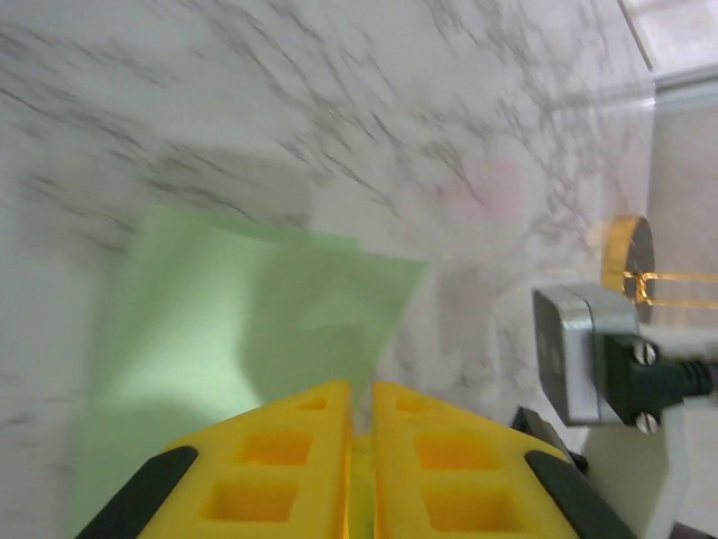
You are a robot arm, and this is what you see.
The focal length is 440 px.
<question>Ranking the spot at pixel <375, 48> and the sheet @ <258, 326> by distance from the camera, which comes out farther?</question>
<answer>It would be the spot at pixel <375, 48>.</answer>
<question>Along the viewing direction, how far away is the spot at pixel <287, 311>? No need to be exact.</question>
<answer>16 cm or so.</answer>
<question>Is it the case that the spot at pixel <315, 375> is closer to the camera than the spot at pixel <230, 427>? Yes or no?</question>
<answer>No.</answer>
<question>Please report the distance between the lens and the spot at pixel <357, 426>. No need to be exact.</question>
<answer>Maybe 19 cm.</answer>
